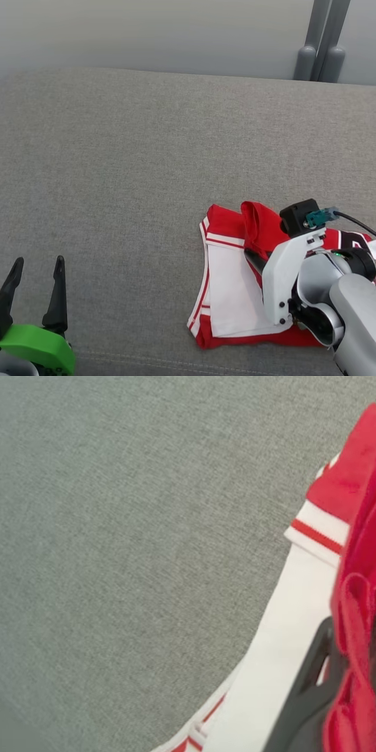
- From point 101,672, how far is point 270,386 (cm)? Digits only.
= 16.6
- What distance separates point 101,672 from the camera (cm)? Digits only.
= 23.6
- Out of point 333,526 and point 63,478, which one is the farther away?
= point 63,478
